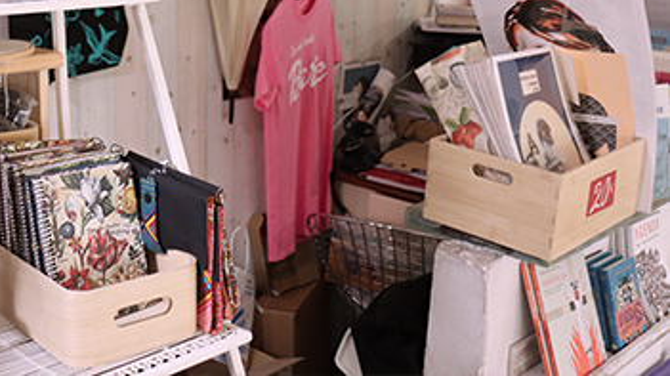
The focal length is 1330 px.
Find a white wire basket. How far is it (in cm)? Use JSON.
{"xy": [369, 254], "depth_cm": 279.6}
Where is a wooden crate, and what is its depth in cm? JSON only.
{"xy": [531, 197], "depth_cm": 219.1}
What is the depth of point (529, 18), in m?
2.308
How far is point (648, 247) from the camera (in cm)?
254.8
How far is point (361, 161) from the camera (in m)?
3.379
